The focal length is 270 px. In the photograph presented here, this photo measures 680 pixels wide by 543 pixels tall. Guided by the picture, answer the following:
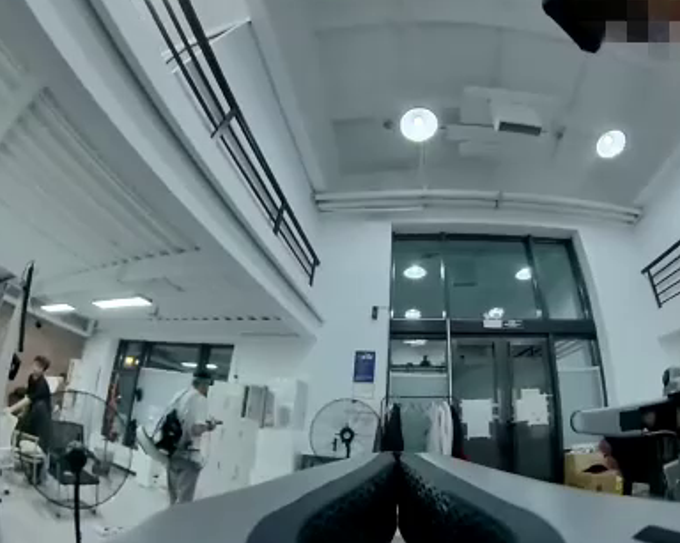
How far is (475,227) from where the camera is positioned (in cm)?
479.1

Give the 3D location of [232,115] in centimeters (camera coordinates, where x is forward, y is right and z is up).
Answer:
(249.6, -106.5, 152.5)

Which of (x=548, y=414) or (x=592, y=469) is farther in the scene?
(x=548, y=414)

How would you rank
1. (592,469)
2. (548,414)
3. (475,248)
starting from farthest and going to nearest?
(475,248) → (548,414) → (592,469)

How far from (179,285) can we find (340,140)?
383.3 centimetres

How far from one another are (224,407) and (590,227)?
7419 mm

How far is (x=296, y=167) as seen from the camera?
4385 millimetres

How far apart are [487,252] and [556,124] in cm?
278.5

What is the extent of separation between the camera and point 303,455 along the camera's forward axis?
3.02 m

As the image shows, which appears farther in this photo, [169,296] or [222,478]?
[169,296]

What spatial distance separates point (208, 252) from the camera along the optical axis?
2.26 metres

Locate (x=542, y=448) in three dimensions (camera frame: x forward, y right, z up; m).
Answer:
(2.707, 3.004, -2.613)

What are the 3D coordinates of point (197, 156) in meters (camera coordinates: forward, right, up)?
(1.779, -0.987, 0.805)

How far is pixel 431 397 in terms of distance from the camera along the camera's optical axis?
348.9 cm

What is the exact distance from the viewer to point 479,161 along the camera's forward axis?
4.79 m

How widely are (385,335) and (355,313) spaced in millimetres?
602

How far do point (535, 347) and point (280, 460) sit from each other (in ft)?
13.98

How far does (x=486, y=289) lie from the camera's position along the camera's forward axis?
4325 millimetres

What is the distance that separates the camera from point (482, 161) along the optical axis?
4.76 metres

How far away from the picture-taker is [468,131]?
393.9cm

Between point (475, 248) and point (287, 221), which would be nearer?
point (287, 221)

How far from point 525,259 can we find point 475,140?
96.05 inches

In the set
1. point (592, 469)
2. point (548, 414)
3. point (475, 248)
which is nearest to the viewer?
point (592, 469)
